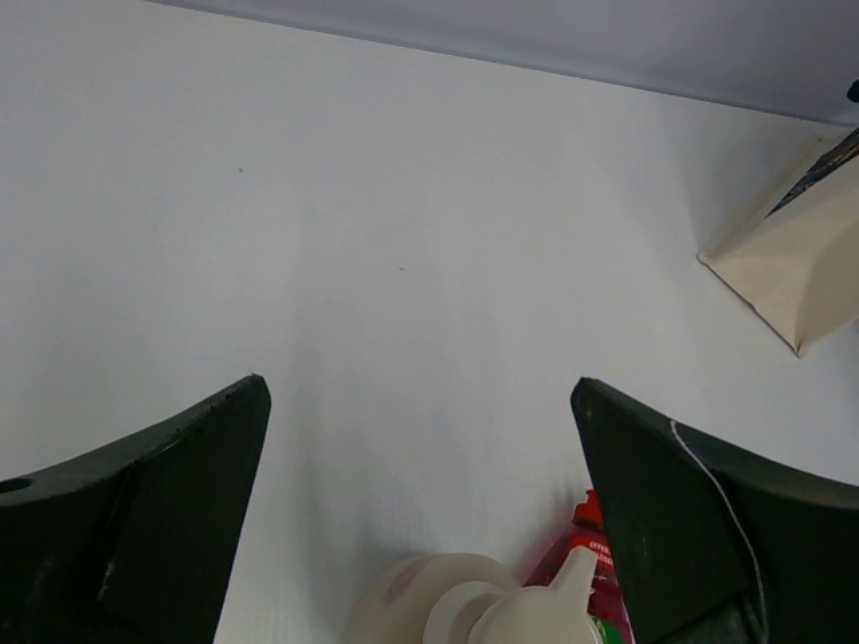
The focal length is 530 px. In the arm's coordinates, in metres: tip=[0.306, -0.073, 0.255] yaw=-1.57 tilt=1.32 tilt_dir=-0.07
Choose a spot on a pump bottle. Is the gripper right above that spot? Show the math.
Pump bottle: pixel (497, 604)
Where the gripper would land: (335, 499)
Offset right in the image ~ 0.038 m
Offset up in the image ~ -0.056 m
Image right, in the arm's axes = (cos(yaw), sin(yaw)) = (cos(-1.57), sin(-1.57)) = (0.001, -1.000)
Image up, in the arm's axes = (-sin(yaw), cos(yaw)) = (1.000, 0.001)
Move = offset right * image right + offset up * image up = 0.038 * (0.001, -1.000) + (-0.056) * (1.000, 0.001) = (-0.056, -0.038) m
New position = tip + move = (0.306, -0.073) + (-0.056, -0.038) = (0.250, -0.111) m
Distance to move = sqrt((-0.056)**2 + (-0.038)**2) = 0.068 m
Lined up (within 0.02 m)? 0.068 >= 0.02, so no
